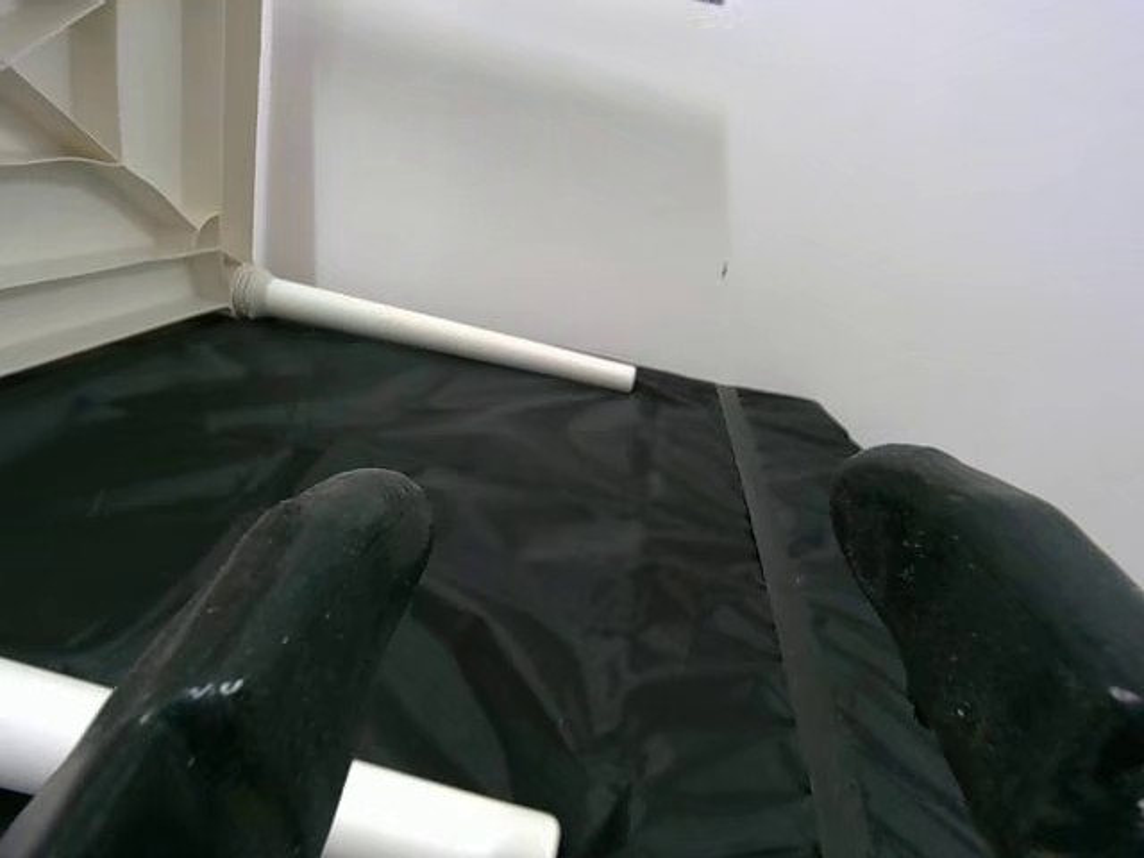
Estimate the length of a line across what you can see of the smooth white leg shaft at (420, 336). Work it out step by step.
Real size ≈ 38.4 cm
Edge pixels: (233, 287), (629, 391)
Size in the image = √((629 - 233)² + (391 - 287)²) = 409 px
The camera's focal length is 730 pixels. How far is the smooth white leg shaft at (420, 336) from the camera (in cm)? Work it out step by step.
Depth = focal length × real size / size in the image = 730 × 38.4 / 409 = 68.5 cm
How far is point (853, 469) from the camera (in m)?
0.10
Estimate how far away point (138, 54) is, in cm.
52.3
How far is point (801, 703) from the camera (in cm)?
31.9
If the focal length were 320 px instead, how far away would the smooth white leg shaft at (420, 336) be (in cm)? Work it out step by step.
Depth = focal length × real size / size in the image = 320 × 38.4 / 409 = 30.0 cm
